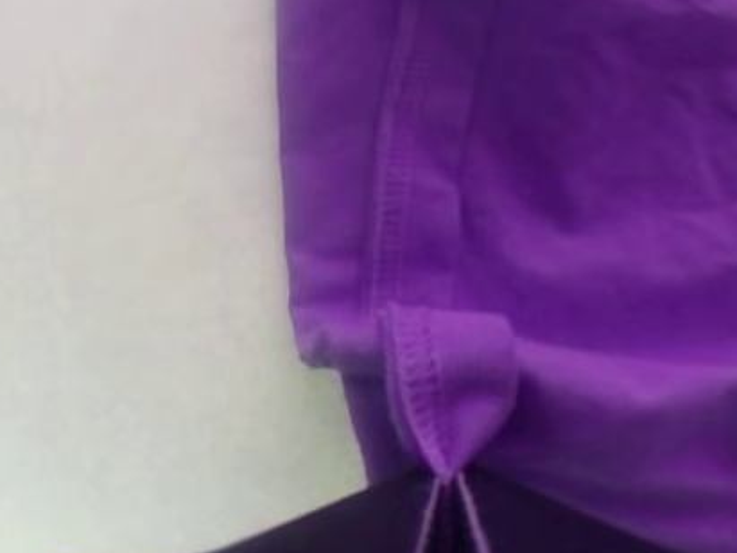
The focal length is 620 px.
> Estimate the camera's range to the stitched hem at column 443, row 227. Roughly is fine.
6 inches
> Check whether the distance from the camera to the spot at column 52, row 96 exceeds 3 inches. Write 1 for yes and 0 for no.
1
> Distance of the spot at column 572, row 367 from the lens? Roughly is fine.
5 inches
> Depth reading at the spot at column 546, row 334? Roughly is fine.
6 inches
